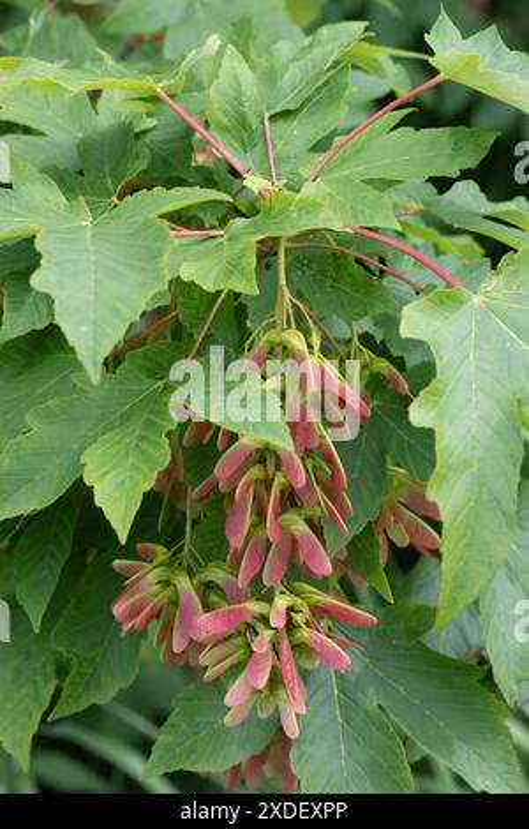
distance from camera to the green leaf at x=392, y=166 in mm? A rough figure will do. Answer in JSON.

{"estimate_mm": 812}

distance from camera to the cluster of winged seeds at x=268, y=556 in mm? A rough figure will do. Answer in JSON.

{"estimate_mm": 770}

distance from camera to the red stem at x=371, y=122 in mm? A rough figure will do. Answer in JSON.

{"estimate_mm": 849}

distance from camera to the pink tinged seed at x=291, y=674 in mm? A rough figure will do. Answer in JSON.

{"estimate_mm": 763}

distance from camera to the spot at pixel x=87, y=343 in mm? A rough figure will do. Answer in JSON.

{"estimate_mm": 702}

distance from camera to the spot at pixel x=2, y=217 in mm? A rough figure will do. Answer in JSON.

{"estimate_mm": 761}

Quick one: depth of the spot at pixel x=388, y=403 in mm? A rough figure will do. Answer in JSON.

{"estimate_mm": 826}

Please tell me the depth of the spot at pixel x=14, y=210 as seen from the camera. I need it in mm. A rough figure will do. Answer in JSON.

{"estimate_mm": 767}

